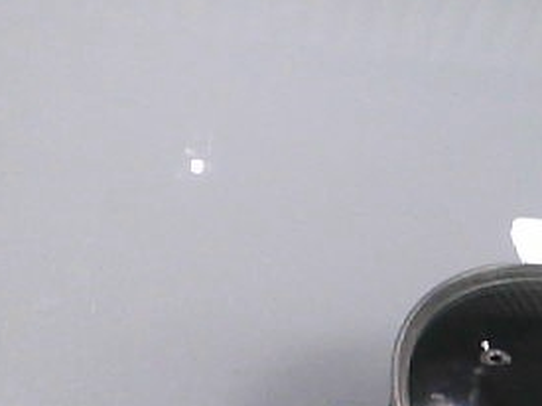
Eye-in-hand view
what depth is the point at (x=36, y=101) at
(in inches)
23.9
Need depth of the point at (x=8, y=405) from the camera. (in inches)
16.6
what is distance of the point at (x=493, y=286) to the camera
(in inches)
16.2
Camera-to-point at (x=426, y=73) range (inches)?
28.7
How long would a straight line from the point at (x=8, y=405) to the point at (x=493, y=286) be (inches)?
8.5
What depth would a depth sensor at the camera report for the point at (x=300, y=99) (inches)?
26.3
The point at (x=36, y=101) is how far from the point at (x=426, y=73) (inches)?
11.6
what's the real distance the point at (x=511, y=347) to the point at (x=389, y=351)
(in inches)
3.0
